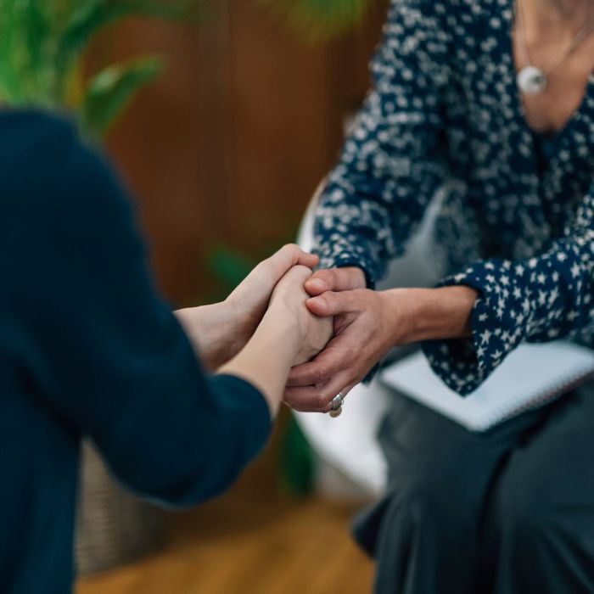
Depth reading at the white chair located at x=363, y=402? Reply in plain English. 190 centimeters.
